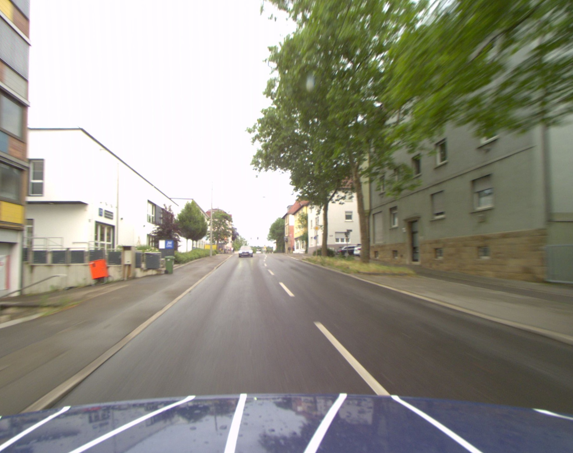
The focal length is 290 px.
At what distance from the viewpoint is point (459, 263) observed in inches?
679

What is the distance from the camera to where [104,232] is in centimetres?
2465

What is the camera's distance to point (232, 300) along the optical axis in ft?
28.5

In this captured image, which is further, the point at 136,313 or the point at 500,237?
the point at 500,237

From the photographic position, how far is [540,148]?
13527 mm

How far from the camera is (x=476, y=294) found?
10.4 metres

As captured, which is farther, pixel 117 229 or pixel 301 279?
pixel 117 229

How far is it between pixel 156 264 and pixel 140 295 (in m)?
5.80

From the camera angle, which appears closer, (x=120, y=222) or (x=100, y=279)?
(x=100, y=279)

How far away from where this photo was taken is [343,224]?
142 ft

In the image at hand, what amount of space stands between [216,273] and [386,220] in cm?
1564

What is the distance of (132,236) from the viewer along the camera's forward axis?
91.8 feet

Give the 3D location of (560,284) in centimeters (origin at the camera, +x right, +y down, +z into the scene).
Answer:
(992, 223, 1238)

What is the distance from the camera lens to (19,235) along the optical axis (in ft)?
43.6

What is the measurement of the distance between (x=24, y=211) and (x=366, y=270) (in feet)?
57.2

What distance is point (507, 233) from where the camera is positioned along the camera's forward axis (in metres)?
14.6

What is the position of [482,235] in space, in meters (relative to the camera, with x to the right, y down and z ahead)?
(9.30, 0.52, 15.94)

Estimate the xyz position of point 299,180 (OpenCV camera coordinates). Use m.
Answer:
(0.80, -3.57, 23.88)

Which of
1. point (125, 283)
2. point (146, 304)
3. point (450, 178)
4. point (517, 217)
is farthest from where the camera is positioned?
point (450, 178)

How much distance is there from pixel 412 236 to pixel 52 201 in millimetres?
25374

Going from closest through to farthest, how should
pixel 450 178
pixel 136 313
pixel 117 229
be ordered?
pixel 136 313
pixel 450 178
pixel 117 229

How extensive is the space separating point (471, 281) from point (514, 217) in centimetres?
315

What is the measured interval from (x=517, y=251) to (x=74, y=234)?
25.8 metres
